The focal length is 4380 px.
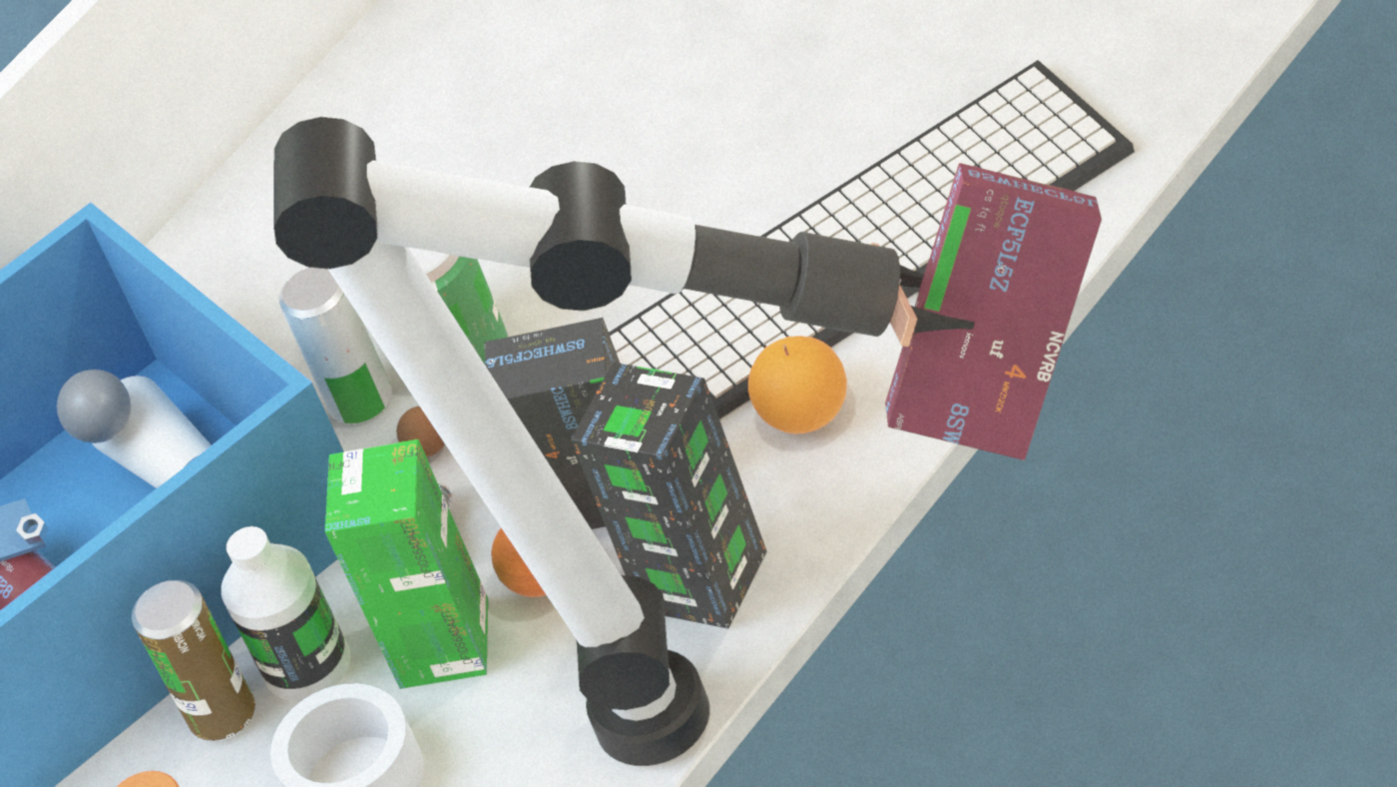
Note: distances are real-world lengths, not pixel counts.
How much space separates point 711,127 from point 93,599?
68.3 cm

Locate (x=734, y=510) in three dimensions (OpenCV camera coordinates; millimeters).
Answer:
(26, 85, 3169)

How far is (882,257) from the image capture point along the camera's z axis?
281.8 cm

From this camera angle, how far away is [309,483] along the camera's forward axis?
3269mm

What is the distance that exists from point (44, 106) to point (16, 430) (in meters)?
0.257

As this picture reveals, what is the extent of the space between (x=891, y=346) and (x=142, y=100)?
664 millimetres

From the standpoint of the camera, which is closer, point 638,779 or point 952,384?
point 952,384

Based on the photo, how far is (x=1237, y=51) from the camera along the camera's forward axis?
3.455m

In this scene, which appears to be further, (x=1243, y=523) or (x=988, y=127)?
(x=1243, y=523)

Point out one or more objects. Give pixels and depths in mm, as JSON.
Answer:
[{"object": "nut", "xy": [27, 524], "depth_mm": 3328}, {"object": "ball", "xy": [419, 429], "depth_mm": 3348}]

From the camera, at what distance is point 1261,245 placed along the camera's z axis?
163.54 inches

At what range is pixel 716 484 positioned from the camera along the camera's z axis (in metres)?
3.135

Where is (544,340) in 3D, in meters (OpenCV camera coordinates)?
(-0.113, -0.039, 3.204)

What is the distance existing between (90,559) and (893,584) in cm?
103.7

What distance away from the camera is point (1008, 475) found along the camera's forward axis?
4042mm

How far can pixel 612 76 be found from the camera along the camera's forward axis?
3.608 m

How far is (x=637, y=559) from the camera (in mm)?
3169

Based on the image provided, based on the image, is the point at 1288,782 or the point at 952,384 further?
the point at 1288,782
